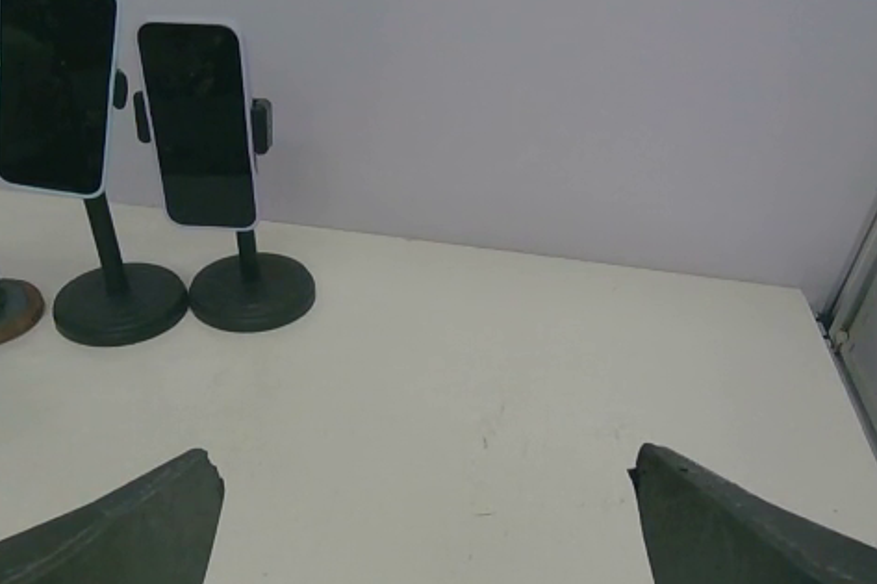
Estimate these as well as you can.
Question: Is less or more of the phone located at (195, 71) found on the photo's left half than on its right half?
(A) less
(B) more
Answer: B

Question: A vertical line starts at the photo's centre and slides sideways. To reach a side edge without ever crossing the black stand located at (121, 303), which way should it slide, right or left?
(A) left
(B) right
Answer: B

